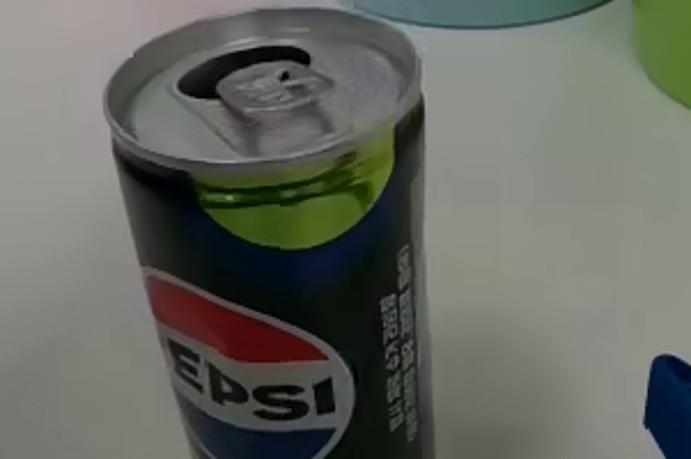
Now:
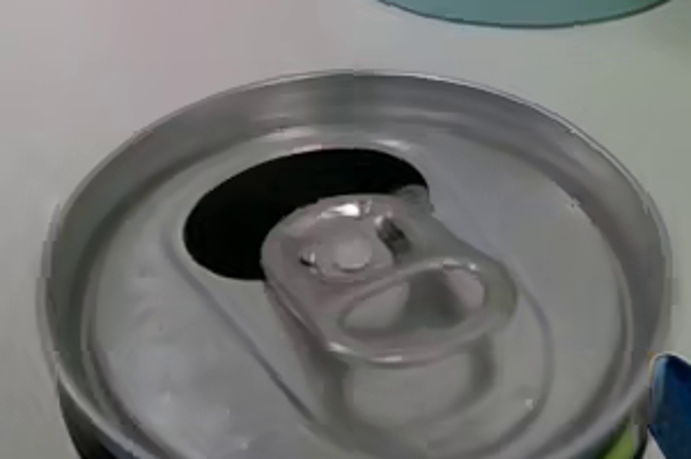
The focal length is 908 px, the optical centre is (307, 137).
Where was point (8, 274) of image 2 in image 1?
[66, 212]
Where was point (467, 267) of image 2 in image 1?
[319, 88]
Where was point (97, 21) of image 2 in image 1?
[135, 34]
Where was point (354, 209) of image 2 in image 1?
[266, 69]
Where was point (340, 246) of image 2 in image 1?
[257, 81]
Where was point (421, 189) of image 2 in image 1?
[306, 60]
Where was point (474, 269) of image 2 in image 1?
[322, 89]
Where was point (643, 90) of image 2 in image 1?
[573, 72]
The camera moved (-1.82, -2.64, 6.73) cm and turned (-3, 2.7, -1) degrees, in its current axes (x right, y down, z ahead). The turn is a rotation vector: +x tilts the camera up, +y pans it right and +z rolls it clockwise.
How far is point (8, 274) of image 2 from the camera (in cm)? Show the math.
Match in image 1: (66, 212)
Lens distortion: small
With the camera's turn undone = (66, 212) rotated by (3, -2.7, 1) degrees = (19, 160)
Parallax in y = 160 - 274 = -114 px
Pixels from centre = 160 - 137 = 23 px
Depth = (focal length * move down - pixels from centre * move ahead) / parallax = (908 * (-2.64) - 23 * 6.73) / (-114) = (-2397.12 - 154.79) / (-114) = -2551.91 / (-114) = 22.4 cm
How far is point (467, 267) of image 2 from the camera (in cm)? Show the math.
Match in image 1: (319, 88)
Lens distortion: small
With the camera's turn undone = (319, 88) rotated by (3, -2.7, 1) degrees = (277, 40)
Parallax in y = 40 - 267 = -227 px
Pixels from centre = 40 - 137 = -97 px
Depth = (focal length * move down - pixels from centre * move ahead) / parallax = (908 * (-2.64) - (-97) * 6.73) / (-227) = (-2397.12 - (-652.81)) / (-227) = -1744.31 / (-227) = 7.7 cm
